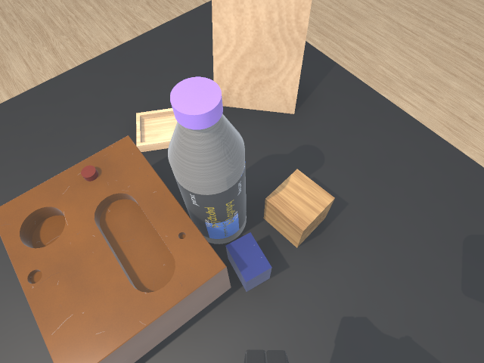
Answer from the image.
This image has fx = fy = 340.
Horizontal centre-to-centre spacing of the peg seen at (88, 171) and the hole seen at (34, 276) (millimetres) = 91
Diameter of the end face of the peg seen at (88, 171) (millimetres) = 12
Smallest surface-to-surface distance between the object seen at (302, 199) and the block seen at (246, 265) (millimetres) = 31
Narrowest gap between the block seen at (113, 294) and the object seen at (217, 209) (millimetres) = 4
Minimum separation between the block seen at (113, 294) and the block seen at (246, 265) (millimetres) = 11
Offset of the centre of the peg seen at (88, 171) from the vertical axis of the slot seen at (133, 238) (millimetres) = 75
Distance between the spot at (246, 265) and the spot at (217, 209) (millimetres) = 58
